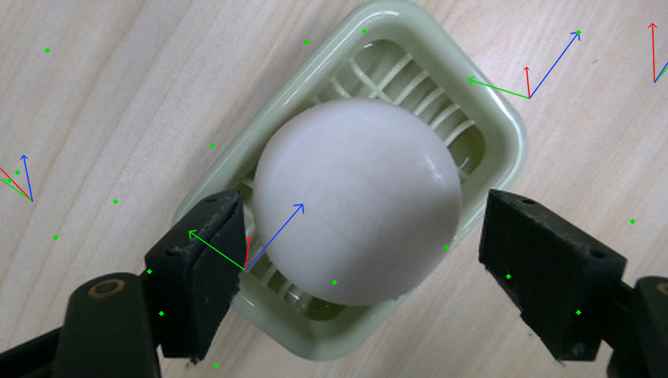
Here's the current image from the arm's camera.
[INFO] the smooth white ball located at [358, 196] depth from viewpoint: 0.102 m.
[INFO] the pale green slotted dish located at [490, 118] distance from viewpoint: 0.130 m.
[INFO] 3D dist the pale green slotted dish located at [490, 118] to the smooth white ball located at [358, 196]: 0.066 m.
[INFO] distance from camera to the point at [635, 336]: 0.060 m.
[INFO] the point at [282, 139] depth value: 0.100 m.
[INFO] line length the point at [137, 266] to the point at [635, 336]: 0.166 m.
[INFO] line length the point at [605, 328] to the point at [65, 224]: 0.185 m.
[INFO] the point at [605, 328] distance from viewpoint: 0.067 m.
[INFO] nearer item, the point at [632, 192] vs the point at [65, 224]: The point at [65, 224].
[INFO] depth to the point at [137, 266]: 0.149 m.
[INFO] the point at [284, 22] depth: 0.140 m.
